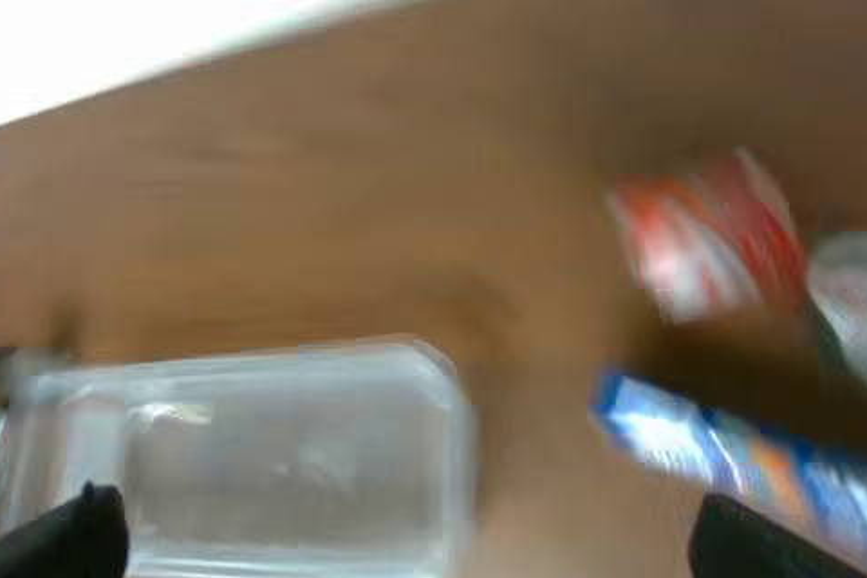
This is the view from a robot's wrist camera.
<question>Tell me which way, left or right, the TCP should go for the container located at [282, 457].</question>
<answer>left</answer>
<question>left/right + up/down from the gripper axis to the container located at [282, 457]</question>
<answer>left: 9.7 cm; down: 20.5 cm</answer>
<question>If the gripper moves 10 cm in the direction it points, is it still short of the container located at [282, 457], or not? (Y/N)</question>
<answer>Y</answer>
